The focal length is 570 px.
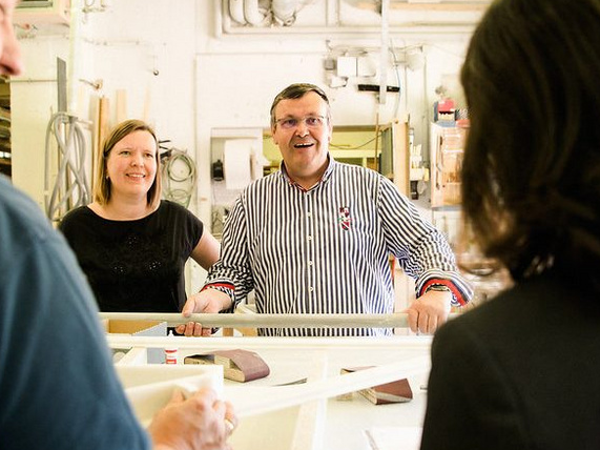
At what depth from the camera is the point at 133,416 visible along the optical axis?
0.59 m

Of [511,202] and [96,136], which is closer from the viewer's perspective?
[511,202]

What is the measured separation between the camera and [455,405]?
55cm

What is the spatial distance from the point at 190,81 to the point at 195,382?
4194 mm

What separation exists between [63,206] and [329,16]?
269 centimetres

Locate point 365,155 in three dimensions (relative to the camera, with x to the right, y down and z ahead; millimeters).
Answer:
(616, -663, 5420)

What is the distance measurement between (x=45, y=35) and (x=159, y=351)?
3.54 m

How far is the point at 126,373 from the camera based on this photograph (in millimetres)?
1204

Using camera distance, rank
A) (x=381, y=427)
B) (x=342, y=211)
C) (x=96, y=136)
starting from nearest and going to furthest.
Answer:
(x=381, y=427) → (x=342, y=211) → (x=96, y=136)

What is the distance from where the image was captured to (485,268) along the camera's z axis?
73cm

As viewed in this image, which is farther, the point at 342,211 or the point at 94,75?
the point at 94,75

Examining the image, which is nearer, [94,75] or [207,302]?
[207,302]

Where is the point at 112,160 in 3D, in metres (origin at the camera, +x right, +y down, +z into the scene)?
(-0.90, -0.31, 2.76)

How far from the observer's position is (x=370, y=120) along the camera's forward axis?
197 inches

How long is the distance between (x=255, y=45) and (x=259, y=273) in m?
2.98

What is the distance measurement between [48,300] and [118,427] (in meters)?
0.14

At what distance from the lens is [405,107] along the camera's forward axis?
198 inches

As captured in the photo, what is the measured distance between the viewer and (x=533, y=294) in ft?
1.90

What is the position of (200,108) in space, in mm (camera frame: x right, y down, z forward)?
(-855, -995, 4892)

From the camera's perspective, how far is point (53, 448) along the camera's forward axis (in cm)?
52

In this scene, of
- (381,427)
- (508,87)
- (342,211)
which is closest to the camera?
(508,87)

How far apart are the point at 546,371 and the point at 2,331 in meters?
0.48

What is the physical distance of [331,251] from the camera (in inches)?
95.9
